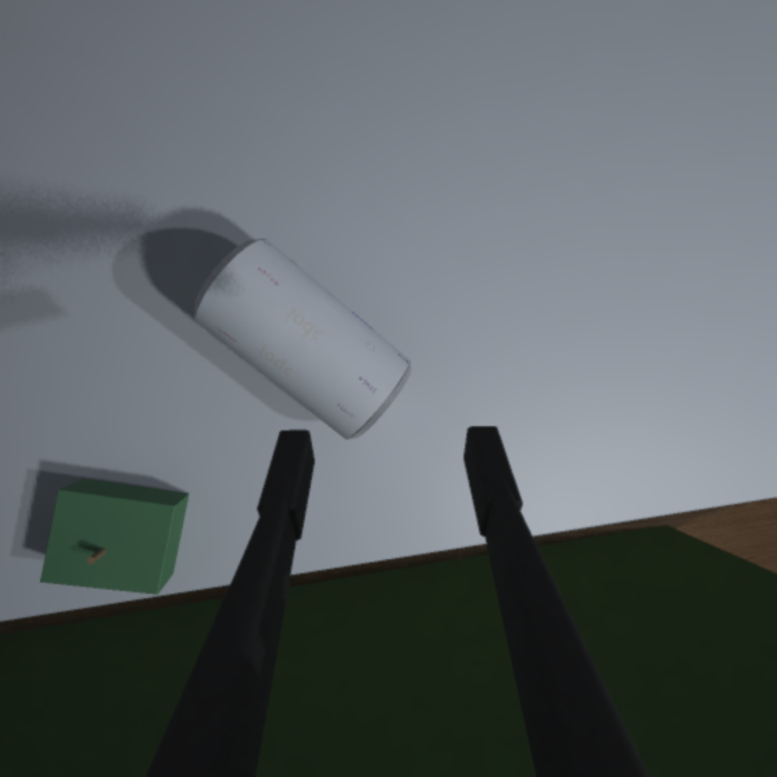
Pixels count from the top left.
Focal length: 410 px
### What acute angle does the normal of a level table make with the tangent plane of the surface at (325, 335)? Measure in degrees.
75

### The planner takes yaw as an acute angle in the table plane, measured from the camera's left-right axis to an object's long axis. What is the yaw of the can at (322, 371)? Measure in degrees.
39

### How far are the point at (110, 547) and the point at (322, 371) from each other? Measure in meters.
0.172

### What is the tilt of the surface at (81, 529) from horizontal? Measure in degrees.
0

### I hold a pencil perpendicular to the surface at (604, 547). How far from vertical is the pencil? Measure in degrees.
90

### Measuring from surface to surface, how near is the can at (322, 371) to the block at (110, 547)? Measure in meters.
0.098

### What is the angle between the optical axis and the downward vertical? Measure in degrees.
9

